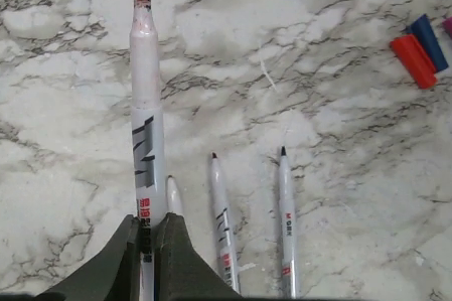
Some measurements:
From the camera's view, to reach the red cap at (406,46), which way must the red-capped silvery marker pen at (146,114) travel horizontally? Answer in JSON. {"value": "right"}
With the red-capped silvery marker pen at (146,114) as the goal, is the required motion of the silvery-white pen at (224,238) to the left or to the right in the image? Answer in JSON. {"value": "left"}
Toward the red cap at (406,46): does the red-capped silvery marker pen at (146,114) go closer to the camera or farther from the camera? Answer in JSON. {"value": "farther"}
